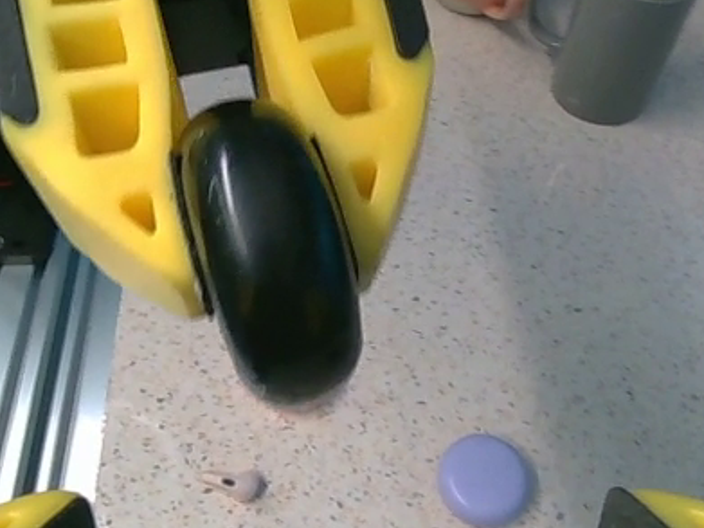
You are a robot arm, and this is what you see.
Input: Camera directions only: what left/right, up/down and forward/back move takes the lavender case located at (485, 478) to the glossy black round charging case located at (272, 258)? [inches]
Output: left 3.4 inches; up 4.5 inches; back 11.1 inches
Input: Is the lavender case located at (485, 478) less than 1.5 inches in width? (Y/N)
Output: N
